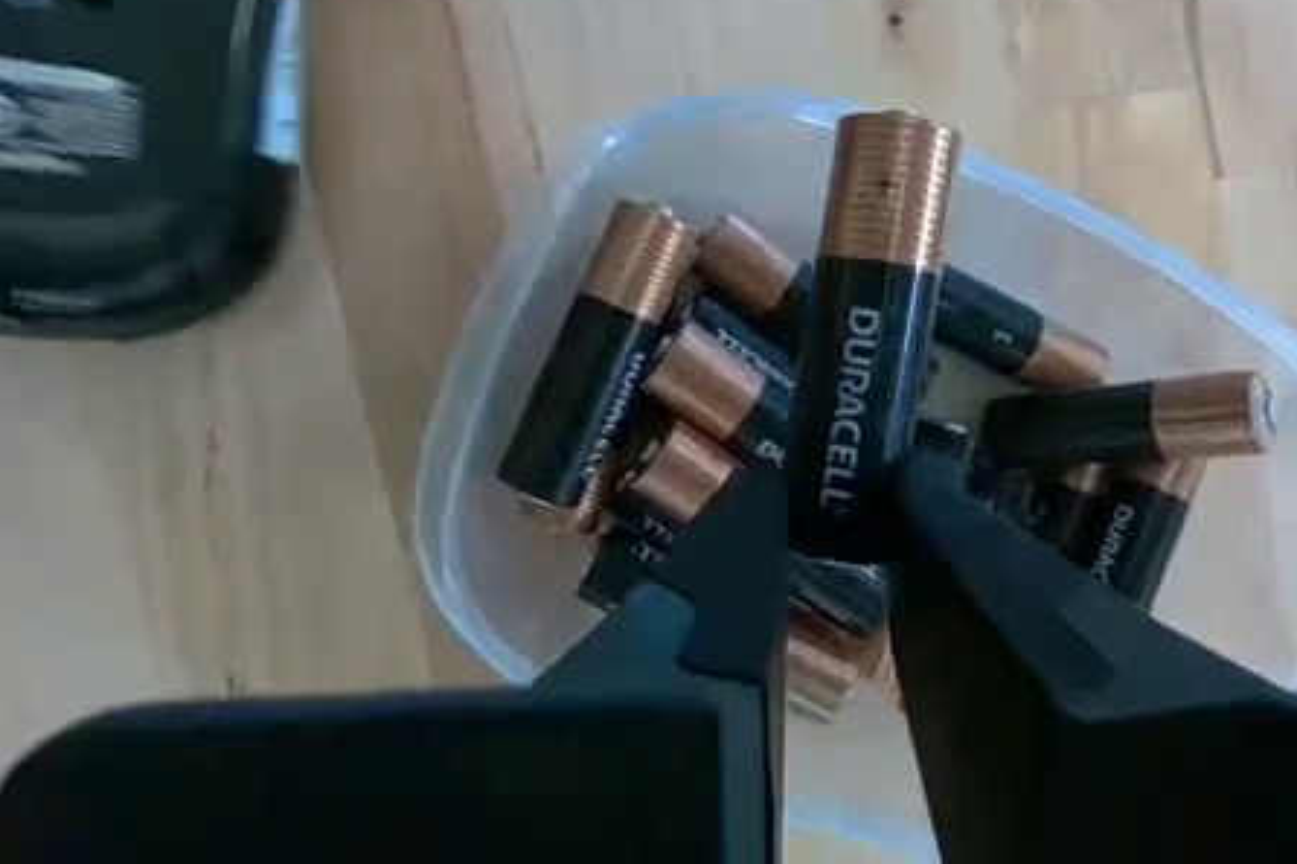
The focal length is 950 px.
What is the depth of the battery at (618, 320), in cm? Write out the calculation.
Actual span ≈ 4.8 cm
Endpoints: (539, 498), (667, 211)
Span in pixels = √((667 - 539)² + (498 - 211)²) = 314 px
Depth = focal length × actual span / span in pixels = 950 × 4.8 / 314 = 14.5 cm
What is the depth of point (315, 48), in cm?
16.1
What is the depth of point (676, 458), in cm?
14.7
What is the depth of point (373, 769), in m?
0.035
